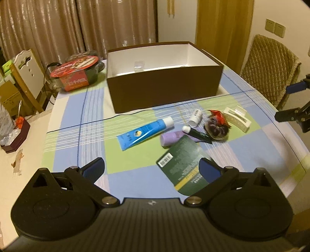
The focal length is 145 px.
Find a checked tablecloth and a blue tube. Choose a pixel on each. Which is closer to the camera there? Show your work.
Checked tablecloth: pixel (93, 108), depth ≈ 42.5 cm
Blue tube: pixel (144, 132), depth ≈ 33.7 cm
Comparison: 33.7 < 42.5
Answer: blue tube
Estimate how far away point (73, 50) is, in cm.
126.6
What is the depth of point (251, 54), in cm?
76.7
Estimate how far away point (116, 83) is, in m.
0.334
